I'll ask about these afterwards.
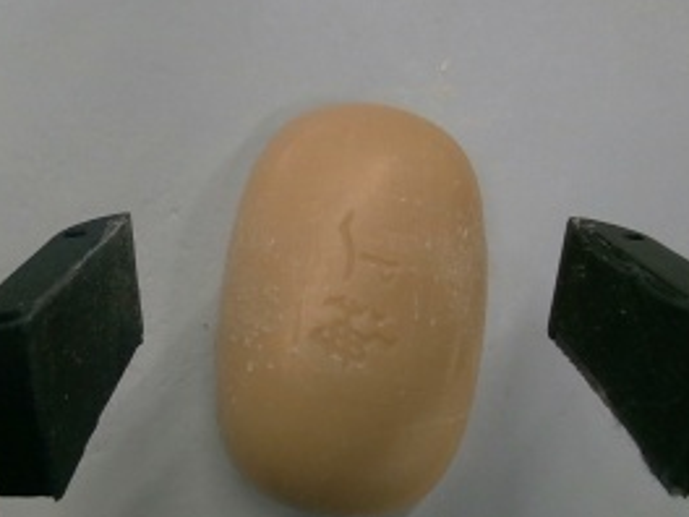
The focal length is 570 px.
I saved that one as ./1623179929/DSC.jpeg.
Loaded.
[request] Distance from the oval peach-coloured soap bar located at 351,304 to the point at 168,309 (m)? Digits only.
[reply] 0.051
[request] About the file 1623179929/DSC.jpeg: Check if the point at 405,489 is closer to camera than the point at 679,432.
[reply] No.
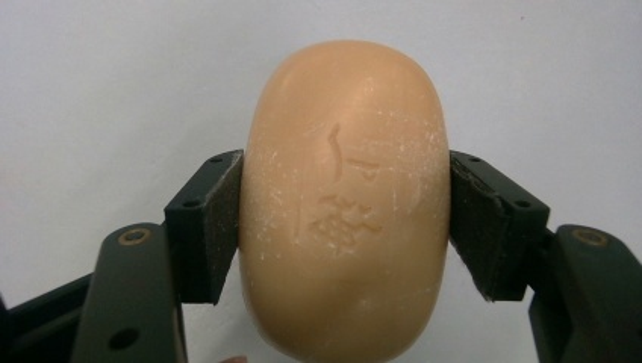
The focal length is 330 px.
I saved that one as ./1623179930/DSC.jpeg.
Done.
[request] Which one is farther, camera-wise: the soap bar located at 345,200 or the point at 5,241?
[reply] point at 5,241
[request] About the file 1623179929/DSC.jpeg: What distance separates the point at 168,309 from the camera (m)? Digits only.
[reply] 0.139
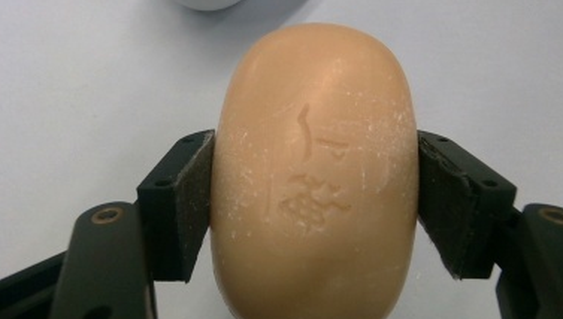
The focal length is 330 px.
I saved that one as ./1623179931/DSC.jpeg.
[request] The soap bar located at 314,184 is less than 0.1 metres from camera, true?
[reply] Yes.
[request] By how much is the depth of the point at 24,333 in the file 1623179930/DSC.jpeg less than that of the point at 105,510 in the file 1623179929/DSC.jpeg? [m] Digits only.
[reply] 0.068
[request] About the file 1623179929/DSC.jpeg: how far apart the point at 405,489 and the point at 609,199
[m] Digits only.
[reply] 0.094
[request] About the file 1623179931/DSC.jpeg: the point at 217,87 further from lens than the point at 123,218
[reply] Yes.
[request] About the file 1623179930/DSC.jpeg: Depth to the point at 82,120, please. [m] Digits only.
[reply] 0.153
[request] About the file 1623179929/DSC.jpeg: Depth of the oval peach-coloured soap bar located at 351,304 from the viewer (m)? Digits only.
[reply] 0.116
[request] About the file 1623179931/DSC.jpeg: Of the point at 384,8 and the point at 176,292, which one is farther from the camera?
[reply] point at 384,8
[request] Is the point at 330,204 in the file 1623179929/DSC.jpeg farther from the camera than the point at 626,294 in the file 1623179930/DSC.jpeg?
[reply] Yes.
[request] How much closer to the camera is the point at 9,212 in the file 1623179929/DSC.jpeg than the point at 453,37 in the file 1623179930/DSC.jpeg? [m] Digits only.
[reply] 0.026
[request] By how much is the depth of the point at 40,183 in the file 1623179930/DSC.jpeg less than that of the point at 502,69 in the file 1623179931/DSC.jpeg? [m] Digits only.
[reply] 0.055
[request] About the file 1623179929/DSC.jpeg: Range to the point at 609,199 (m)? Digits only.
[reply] 0.156
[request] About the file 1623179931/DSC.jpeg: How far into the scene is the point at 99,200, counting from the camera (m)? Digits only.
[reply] 0.189
